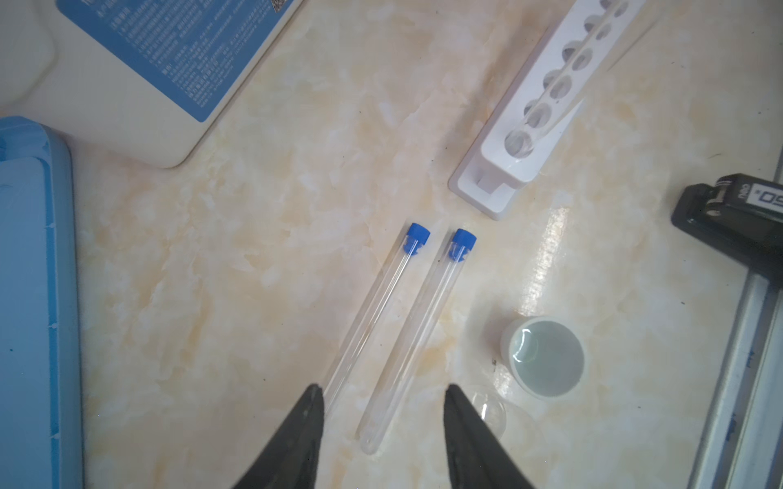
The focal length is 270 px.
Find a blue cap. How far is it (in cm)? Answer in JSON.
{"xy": [417, 231], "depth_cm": 19.8}
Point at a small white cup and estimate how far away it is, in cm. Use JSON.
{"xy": [542, 350], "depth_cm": 17.8}
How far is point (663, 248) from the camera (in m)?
0.199
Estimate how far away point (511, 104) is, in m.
0.169
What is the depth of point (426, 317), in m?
0.203
